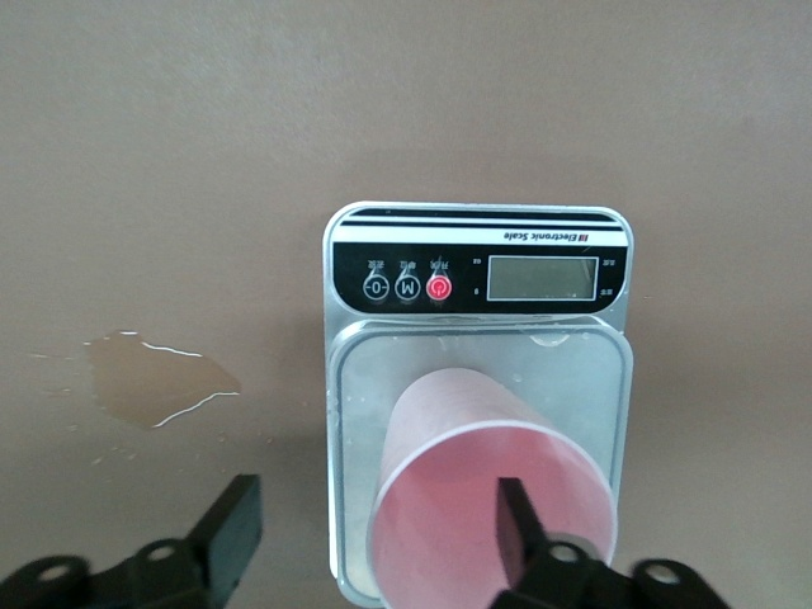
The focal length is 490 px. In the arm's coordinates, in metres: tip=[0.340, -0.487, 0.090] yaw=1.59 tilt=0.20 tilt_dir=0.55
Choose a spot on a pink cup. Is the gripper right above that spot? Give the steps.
Pink cup: at (419, 536)
Where the gripper would land: (379, 495)
Gap right in the picture ≈ 0.014 m
Gap up in the picture ≈ -0.026 m
Picture right, in the arm's axes = (cos(yaw), sin(yaw)) = (cos(1.59), sin(1.59)) = (-0.019, 1.000)
Picture up, in the arm's axes = (-sin(yaw), cos(yaw)) = (-1.000, -0.019)
Move = gap right · picture right + gap up · picture up = 0.014 · (-0.019, 1.000) + (-0.026) · (-1.000, -0.019) = (0.026, 0.014) m
New position = tip + move = (0.340, -0.487) + (0.026, 0.014) = (0.366, -0.473) m
Length of the move = √(0.026² + 0.014²) = 0.030 m
Lined up (within 0.02 m)? 0.030 ≥ 0.02, so no
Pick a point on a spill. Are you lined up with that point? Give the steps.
Spill: at (147, 383)
Where the gripper would land: (379, 495)
Gap right in the picture ≈ -0.111 m
Gap up in the picture ≈ 0.006 m
Picture right, in the arm's axes = (cos(yaw), sin(yaw)) = (cos(1.59), sin(1.59)) = (-0.019, 1.000)
Picture up, in the arm's axes = (-sin(yaw), cos(yaw)) = (-1.000, -0.019)
Move = gap right · picture right + gap up · picture up = -0.111 · (-0.019, 1.000) + 0.006 · (-1.000, -0.019) = (-0.004, -0.111) m
New position = tip + move = (0.340, -0.487) + (-0.004, -0.111) = (0.336, -0.598) m
Length of the move = √((-0.004)² + (-0.111)²) = 0.111 m
Lined up (within 0.02 m)? 0.111 ≥ 0.02, so no
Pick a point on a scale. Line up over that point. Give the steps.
Scale: at (511, 292)
Where the gripper would land: (379, 495)
Gap right in the picture ≈ 0.068 m
Gap up in the picture ≈ 0.050 m
Picture right, in the arm's axes = (cos(yaw), sin(yaw)) = (cos(1.59), sin(1.59)) = (-0.019, 1.000)
Picture up, in the arm's axes = (-sin(yaw), cos(yaw)) = (-1.000, -0.019)
Move = gap right · picture right + gap up · picture up = 0.068 · (-0.019, 1.000) + 0.050 · (-1.000, -0.019) = (-0.051, 0.067) m
New position = tip + move = (0.340, -0.487) + (-0.051, 0.067) = (0.289, -0.420) m
Length of the move = √((-0.051)² + 0.067²) = 0.084 m
Already lined up (within 0.02 m)? 0.084 ≥ 0.02, so no
